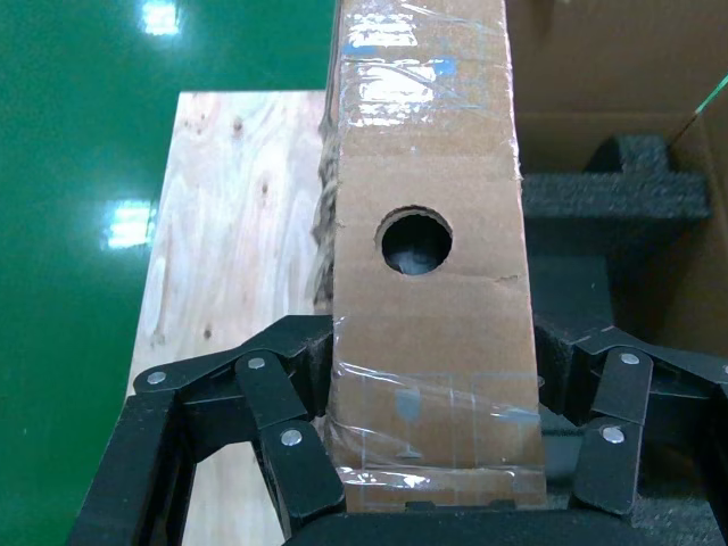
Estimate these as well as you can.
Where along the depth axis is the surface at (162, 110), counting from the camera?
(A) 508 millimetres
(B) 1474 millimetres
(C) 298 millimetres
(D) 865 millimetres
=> (A) 508 millimetres
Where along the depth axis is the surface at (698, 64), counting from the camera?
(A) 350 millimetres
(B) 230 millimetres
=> (A) 350 millimetres
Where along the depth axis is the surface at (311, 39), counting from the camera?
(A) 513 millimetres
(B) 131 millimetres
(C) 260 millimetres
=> (A) 513 millimetres
